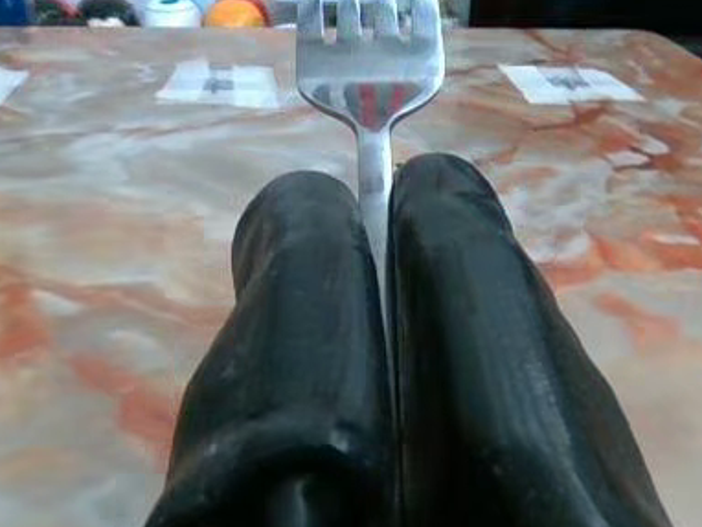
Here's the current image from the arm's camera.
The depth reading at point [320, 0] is 12.8 cm.
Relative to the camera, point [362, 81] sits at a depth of 12.1 cm.
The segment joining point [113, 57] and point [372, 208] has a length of 66.3 cm.
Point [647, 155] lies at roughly 51.2 cm from the camera.
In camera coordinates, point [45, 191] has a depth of 43.9 cm.
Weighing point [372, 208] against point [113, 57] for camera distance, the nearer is point [372, 208].
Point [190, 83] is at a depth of 62.7 cm.
